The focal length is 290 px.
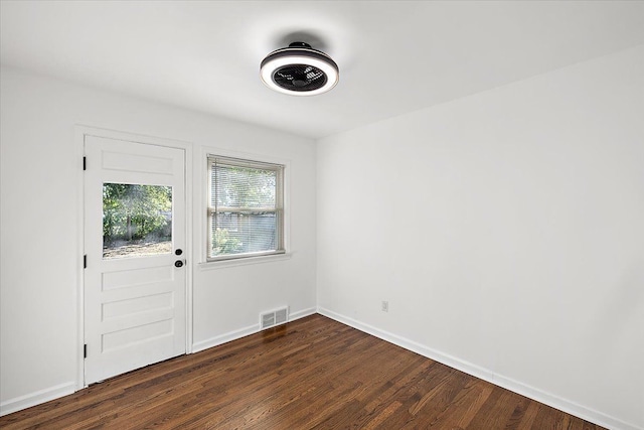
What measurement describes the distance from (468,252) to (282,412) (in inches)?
81.4

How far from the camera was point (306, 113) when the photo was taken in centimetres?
316

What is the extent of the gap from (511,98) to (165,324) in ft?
12.5

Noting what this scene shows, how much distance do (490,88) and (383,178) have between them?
4.39 feet

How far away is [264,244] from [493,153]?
2729mm

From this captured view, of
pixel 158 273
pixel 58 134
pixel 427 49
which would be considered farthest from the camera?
pixel 158 273

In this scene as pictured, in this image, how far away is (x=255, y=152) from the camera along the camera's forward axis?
11.7ft

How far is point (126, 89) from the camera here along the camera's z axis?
2.54 meters

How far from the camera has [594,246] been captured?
6.79 feet

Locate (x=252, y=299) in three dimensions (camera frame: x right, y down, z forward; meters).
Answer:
(-0.85, 1.03, 3.56)

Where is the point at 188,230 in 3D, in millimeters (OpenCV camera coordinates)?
(-1397, 158, 3061)

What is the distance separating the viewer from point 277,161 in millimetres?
3807

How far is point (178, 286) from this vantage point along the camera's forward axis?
2.99 meters

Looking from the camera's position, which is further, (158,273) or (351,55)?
(158,273)

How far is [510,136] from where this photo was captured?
246 cm

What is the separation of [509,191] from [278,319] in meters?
2.95

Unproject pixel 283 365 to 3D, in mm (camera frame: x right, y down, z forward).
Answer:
(-373, 1445, 2814)

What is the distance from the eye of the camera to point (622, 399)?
1957 mm

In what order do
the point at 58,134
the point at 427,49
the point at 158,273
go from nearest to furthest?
the point at 427,49
the point at 58,134
the point at 158,273

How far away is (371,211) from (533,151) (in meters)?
1.70

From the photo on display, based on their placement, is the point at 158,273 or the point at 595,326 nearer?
the point at 595,326

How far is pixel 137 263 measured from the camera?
275 centimetres

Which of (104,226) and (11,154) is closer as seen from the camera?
(11,154)
